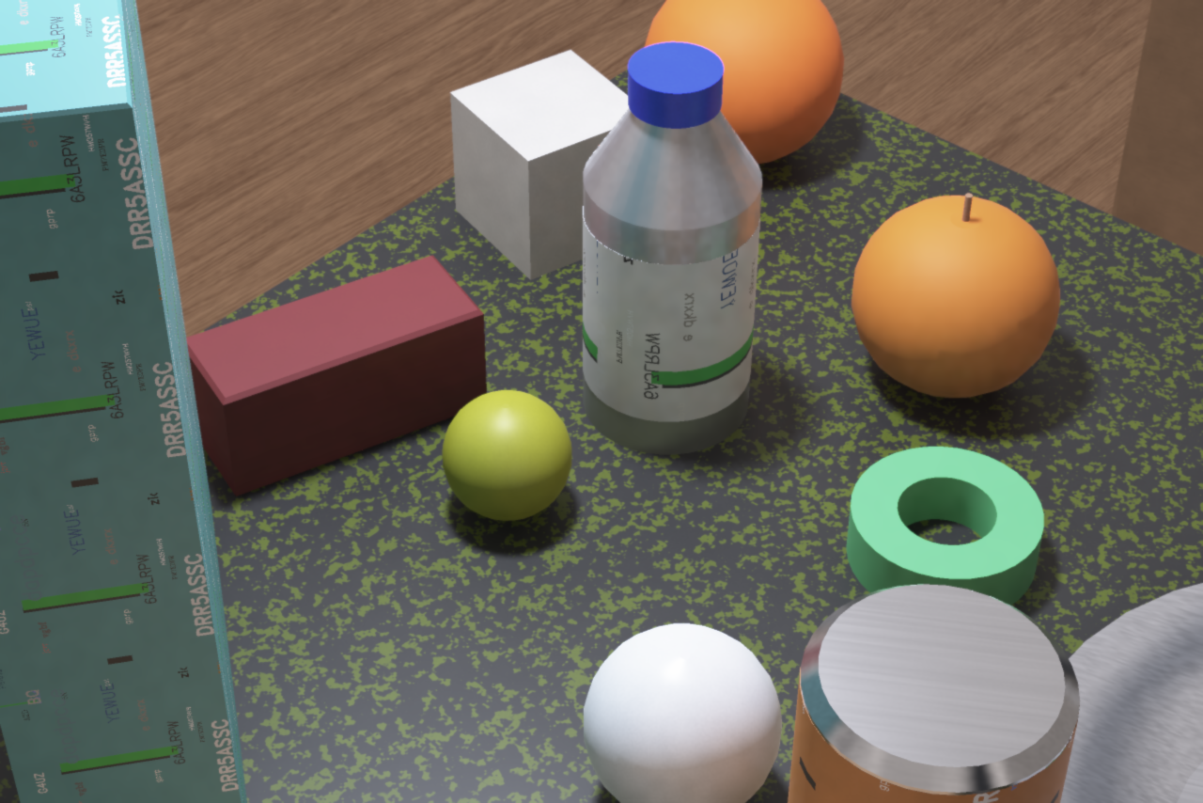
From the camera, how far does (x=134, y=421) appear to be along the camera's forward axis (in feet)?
1.55

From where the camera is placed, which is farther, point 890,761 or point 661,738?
point 661,738

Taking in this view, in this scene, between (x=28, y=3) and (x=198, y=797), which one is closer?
(x=28, y=3)

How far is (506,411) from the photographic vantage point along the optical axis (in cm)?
71.9

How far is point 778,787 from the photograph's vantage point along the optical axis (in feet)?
2.15

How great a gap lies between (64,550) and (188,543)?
27mm

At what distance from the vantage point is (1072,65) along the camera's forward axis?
2.65 metres

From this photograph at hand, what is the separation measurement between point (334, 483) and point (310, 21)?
6.698 feet

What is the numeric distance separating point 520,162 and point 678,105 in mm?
132

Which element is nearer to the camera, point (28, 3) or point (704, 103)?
point (28, 3)

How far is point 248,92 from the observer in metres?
2.60

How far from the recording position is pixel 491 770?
661mm

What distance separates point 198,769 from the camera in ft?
1.79

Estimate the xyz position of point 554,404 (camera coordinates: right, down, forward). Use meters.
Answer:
(-0.016, 0.001, 0.787)

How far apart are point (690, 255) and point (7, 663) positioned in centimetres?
28.1

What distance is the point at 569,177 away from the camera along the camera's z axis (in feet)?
2.70

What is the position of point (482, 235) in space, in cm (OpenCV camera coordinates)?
(-4.6, -6.4, 86.3)

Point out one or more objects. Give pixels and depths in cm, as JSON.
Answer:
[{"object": "ball", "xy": [682, 718], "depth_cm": 61.0}]
